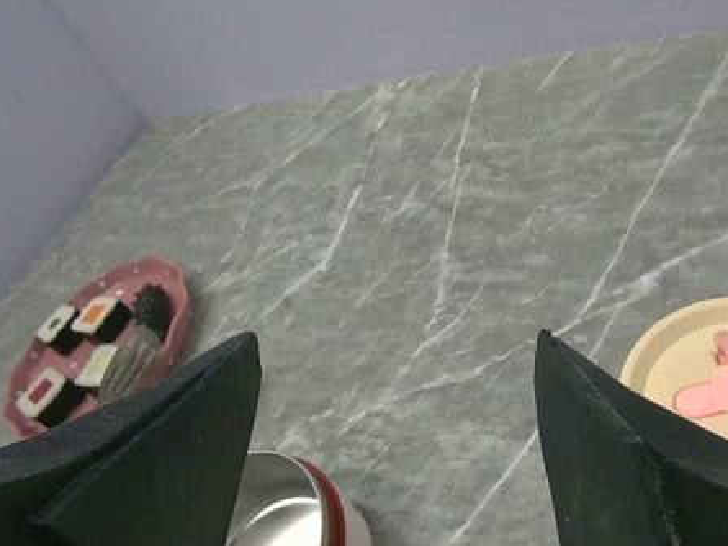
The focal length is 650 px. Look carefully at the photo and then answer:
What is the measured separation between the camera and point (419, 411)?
40.4cm

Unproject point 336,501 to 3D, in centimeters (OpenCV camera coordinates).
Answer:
(-1.4, 11.9, 33.8)

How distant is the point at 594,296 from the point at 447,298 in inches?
4.11

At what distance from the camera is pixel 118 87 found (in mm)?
950

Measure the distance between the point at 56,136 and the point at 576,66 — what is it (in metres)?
0.678

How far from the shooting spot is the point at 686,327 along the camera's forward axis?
335 mm

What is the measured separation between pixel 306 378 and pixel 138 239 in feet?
1.160

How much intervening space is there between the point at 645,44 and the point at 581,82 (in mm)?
64

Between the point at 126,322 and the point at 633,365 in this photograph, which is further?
the point at 126,322

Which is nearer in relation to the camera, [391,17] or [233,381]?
[233,381]

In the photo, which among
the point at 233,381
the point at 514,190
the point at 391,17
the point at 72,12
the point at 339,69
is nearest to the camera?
the point at 233,381

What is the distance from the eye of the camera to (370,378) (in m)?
0.441

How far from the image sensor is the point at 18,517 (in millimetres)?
64

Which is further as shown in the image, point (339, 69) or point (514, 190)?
point (339, 69)

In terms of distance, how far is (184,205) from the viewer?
73.6 centimetres

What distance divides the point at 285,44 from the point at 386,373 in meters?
0.464

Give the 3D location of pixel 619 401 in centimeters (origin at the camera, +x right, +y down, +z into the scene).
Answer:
(4.0, 2.0, 9.7)

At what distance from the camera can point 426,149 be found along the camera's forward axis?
0.588 metres

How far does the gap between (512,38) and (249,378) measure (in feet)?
1.815

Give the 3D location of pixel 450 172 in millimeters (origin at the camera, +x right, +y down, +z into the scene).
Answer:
(75, -86, 548)

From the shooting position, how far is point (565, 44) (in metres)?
0.585

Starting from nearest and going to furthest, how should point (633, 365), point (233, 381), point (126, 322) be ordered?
point (233, 381)
point (633, 365)
point (126, 322)

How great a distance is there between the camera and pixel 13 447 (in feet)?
0.291
